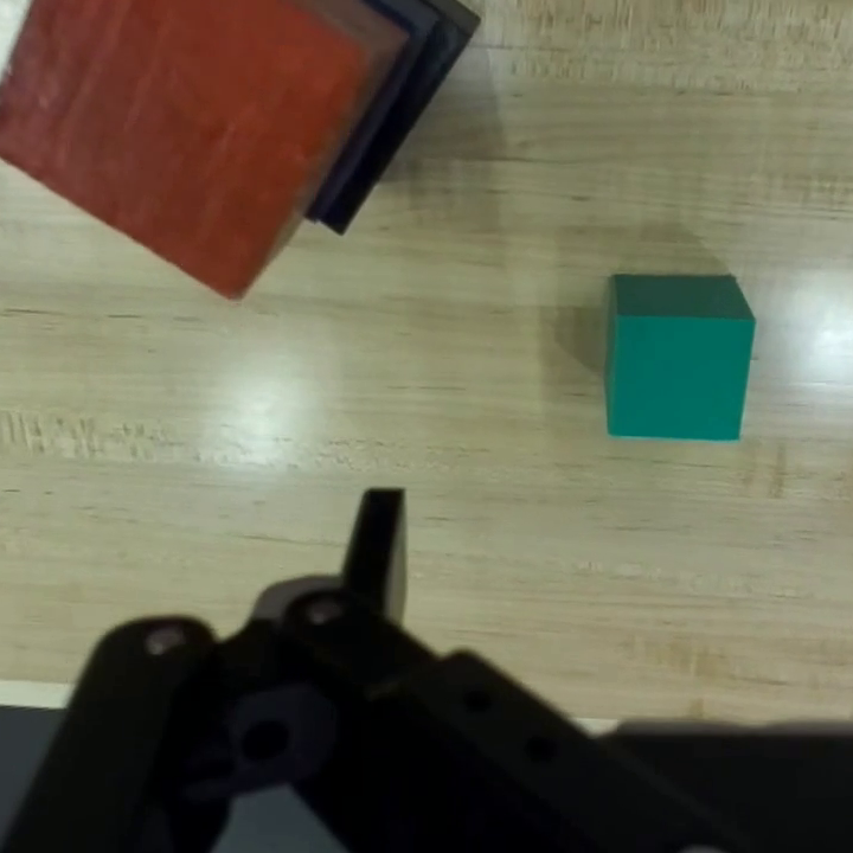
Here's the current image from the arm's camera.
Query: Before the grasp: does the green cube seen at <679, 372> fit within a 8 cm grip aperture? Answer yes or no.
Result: Yes.
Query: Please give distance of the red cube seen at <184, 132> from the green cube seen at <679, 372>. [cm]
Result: 18.7
